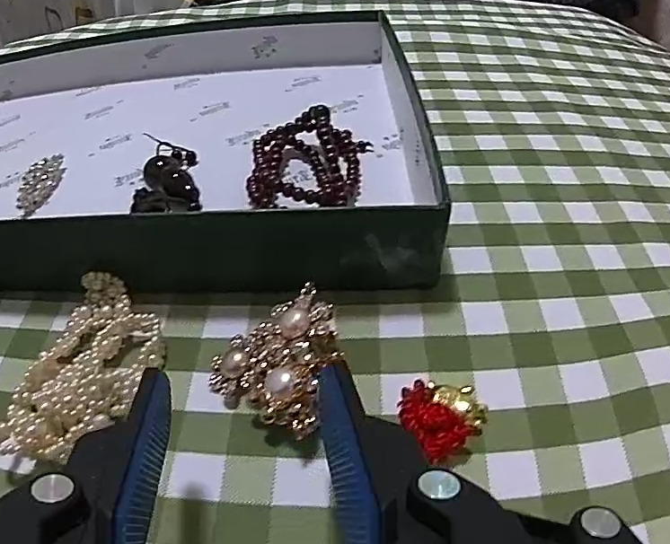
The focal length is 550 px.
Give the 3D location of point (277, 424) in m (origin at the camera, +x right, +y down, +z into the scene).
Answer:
(-0.015, 0.041, 0.144)

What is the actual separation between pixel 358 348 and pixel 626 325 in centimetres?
9.5

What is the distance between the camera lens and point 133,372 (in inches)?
6.16

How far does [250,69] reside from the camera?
33.7 cm

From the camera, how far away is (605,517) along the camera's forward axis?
72 mm

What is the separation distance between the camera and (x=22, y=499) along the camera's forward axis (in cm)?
6.7

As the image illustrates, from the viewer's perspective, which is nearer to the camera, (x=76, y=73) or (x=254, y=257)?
(x=254, y=257)

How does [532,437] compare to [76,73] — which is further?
[76,73]

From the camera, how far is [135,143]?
0.896 ft

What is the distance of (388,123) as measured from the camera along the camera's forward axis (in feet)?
0.900

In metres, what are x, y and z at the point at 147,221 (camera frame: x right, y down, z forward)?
(-0.059, -0.016, 0.165)

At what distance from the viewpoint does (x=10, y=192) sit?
24.4 centimetres

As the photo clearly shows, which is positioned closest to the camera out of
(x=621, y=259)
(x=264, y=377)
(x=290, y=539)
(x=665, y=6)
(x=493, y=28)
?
(x=290, y=539)

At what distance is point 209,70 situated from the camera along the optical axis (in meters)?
0.336

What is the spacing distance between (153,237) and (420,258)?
0.286 feet

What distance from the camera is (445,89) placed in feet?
1.019

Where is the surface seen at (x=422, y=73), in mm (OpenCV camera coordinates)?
(58, -124, 329)

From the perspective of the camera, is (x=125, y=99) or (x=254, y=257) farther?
(x=125, y=99)

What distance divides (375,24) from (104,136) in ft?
0.589

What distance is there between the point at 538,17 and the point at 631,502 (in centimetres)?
49.2

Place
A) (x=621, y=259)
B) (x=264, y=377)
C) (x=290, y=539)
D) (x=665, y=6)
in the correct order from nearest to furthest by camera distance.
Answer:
(x=290, y=539), (x=264, y=377), (x=621, y=259), (x=665, y=6)

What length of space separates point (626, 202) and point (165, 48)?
28.8 centimetres

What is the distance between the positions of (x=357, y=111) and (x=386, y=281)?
13.3 cm
